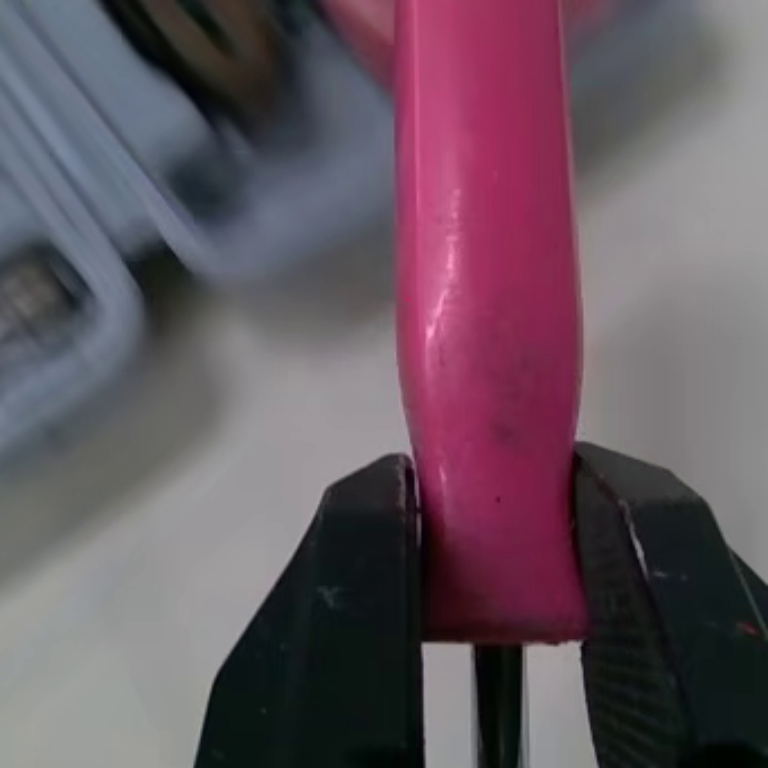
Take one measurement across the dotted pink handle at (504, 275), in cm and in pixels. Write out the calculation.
True span ≈ 2.0 cm
Opposite edges: (398, 277), (576, 274)
Span in the image = √((576 − 398)² + (277 − 274)²) = 178 px
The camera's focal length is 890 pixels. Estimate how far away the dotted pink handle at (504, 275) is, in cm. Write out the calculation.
Depth = focal length × true span / span in the image = 890 × 2.0 / 178 = 10.0 cm
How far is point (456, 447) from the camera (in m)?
0.090
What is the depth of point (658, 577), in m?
0.069
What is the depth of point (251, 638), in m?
0.067
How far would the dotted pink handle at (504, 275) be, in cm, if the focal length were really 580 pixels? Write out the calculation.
Depth = focal length × true span / span in the image = 580 × 2.0 / 178 = 6.5 cm
